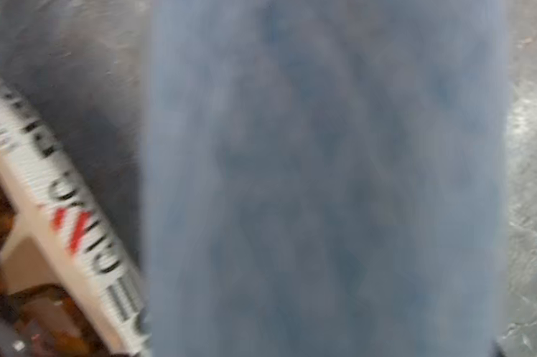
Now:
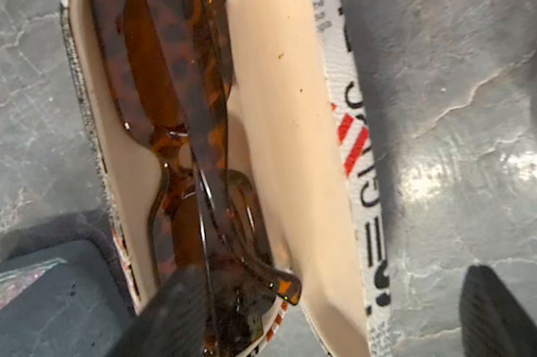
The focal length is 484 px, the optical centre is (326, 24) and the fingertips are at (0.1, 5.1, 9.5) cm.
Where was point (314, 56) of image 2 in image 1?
[16, 173]
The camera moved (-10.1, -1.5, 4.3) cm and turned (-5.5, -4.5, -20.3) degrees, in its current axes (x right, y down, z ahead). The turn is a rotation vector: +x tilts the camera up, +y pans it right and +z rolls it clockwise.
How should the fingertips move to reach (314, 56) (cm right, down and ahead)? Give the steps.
Match in image 1: (16, 173)
Lens distortion: small
With the camera's turn undone = (16, 173) rotated by (5.5, 4.5, 20.3) degrees = (48, 16)
Parallax in x = 48 − 314 = -266 px
Pixels from centre = 48 − 326 = -278 px
Depth = (focal length × move right − pixels from centre × move ahead) ÷ parallax = (484 × (-10.1) − (-278) × 4.3) ÷ (-266) = (-4888.4 − (-1195.4)) ÷ (-266) = -3693 ÷ (-266) = 13.9 cm
Right of the camera = (x − centre x) × depth ÷ focal length = (314 − 326) × 13.9 ÷ 484 = -0.3 cm
Down from the camera = (y − centre y) × depth ÷ focal length = (56 − 24) × 13.9 ÷ 484 = 0.9 cm
Offset = (right, down, depth) − fingertips = (-0.3, 0.9, 13.9) − (0.1, 5.1, 9.5) = (-0.4, -4.2, 4.4) cm
If I closed now, would that point be between the fingertips? no
